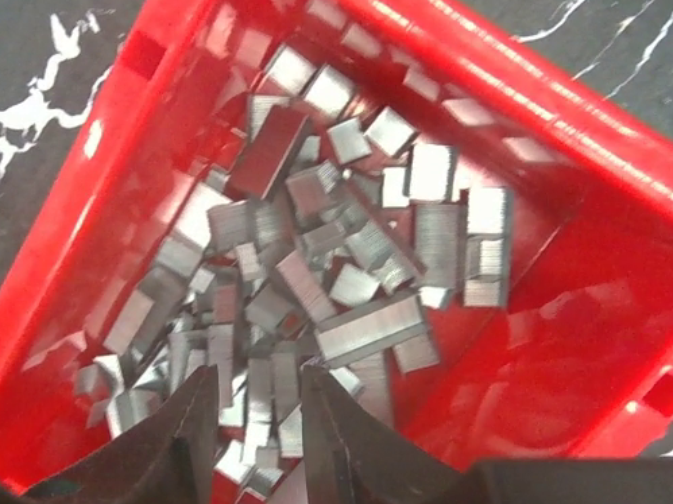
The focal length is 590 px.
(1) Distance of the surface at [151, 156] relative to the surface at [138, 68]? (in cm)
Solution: ~2.6 centimetres
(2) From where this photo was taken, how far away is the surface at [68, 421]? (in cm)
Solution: ~18.3 centimetres
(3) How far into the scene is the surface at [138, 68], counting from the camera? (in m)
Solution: ~0.101 metres
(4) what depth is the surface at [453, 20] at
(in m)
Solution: ~0.100 metres
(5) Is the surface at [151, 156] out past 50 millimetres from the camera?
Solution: yes
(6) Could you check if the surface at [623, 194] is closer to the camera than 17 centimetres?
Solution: yes
